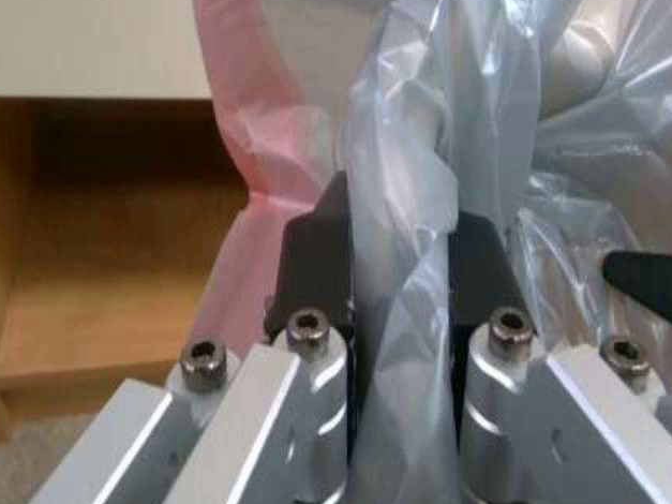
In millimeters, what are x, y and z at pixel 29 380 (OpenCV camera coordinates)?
(-258, 80, 446)

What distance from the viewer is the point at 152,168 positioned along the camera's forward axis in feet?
2.04

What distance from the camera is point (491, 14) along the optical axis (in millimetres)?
104

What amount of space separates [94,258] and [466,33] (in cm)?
50.1

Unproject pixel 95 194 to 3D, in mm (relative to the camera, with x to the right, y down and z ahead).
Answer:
(-265, -48, 577)

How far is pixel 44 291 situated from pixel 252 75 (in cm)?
44.4

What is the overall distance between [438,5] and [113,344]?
1.453 feet

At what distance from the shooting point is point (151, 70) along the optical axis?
32.1cm

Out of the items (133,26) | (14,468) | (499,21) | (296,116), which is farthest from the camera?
(14,468)

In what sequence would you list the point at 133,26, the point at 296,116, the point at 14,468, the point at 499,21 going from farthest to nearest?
the point at 14,468, the point at 133,26, the point at 296,116, the point at 499,21

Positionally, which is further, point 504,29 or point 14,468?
point 14,468

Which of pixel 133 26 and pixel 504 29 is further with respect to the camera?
pixel 133 26

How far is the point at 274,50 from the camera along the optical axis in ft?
0.41

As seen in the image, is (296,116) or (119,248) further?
(119,248)

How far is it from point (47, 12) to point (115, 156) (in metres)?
0.35

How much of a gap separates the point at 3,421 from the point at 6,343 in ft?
0.17

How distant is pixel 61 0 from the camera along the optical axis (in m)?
0.28

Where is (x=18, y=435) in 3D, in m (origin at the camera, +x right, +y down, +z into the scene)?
(-0.287, 0.124, 0.483)

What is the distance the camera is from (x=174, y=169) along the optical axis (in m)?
0.63

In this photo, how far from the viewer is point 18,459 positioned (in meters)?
0.47

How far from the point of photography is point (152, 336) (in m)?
0.49

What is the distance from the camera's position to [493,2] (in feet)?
0.34
